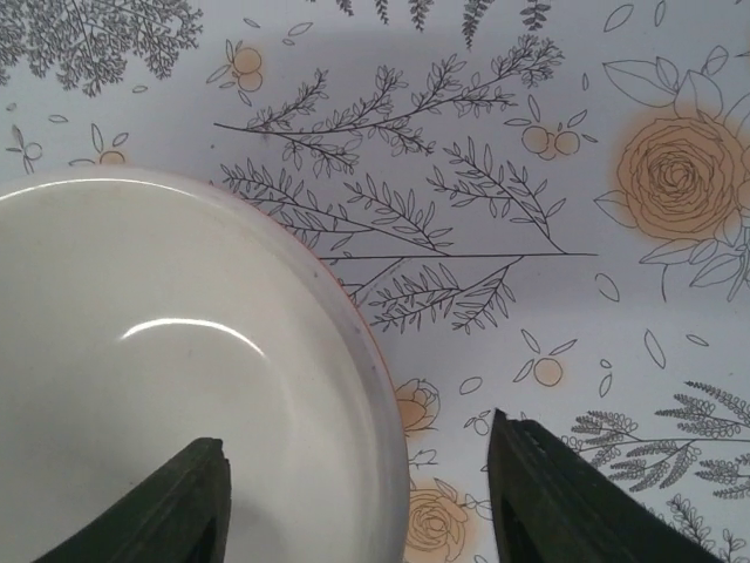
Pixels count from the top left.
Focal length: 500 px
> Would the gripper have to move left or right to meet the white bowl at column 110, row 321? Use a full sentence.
To bring the tool in line with the white bowl at column 110, row 321, nudge it left.
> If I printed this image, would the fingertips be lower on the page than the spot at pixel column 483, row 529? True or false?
False.
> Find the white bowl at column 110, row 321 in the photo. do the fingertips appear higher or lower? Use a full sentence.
In the photo, the fingertips appear lower than the white bowl at column 110, row 321.
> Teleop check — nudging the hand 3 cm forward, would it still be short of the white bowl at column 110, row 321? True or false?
True.
